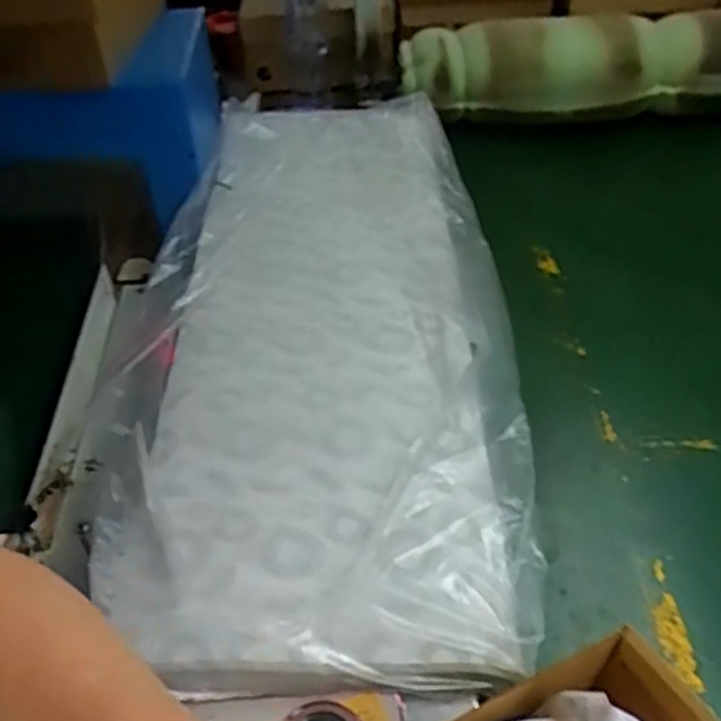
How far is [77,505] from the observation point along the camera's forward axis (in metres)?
0.77

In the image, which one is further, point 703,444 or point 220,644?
point 703,444

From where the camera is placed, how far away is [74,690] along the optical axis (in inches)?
9.74

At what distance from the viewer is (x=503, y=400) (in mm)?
704

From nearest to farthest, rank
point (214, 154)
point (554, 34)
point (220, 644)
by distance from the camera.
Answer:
point (220, 644) < point (214, 154) < point (554, 34)

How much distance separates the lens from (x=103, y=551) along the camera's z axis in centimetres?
57.6

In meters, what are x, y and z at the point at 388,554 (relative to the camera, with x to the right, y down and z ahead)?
(0.021, 0.146, 0.570)

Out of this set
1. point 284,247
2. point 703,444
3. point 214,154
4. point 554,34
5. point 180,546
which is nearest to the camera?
point 180,546

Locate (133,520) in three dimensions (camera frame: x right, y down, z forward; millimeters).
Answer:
(-184, 129, 608)

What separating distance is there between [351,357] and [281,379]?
2.96 inches

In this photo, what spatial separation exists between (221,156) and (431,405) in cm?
58.3

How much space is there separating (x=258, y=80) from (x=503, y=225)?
0.56 metres

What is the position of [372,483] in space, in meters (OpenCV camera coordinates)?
(0.009, 0.101, 0.630)

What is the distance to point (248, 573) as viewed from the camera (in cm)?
56.9

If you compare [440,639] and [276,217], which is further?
[276,217]

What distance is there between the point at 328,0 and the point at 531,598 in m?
1.01

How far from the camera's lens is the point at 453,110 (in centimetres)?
123.2

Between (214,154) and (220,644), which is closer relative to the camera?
(220,644)

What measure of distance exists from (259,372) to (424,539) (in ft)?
0.84

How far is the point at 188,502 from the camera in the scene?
0.62 meters

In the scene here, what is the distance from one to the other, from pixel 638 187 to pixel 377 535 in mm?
792

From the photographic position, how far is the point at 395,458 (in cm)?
64.9

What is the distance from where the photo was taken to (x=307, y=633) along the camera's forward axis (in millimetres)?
515
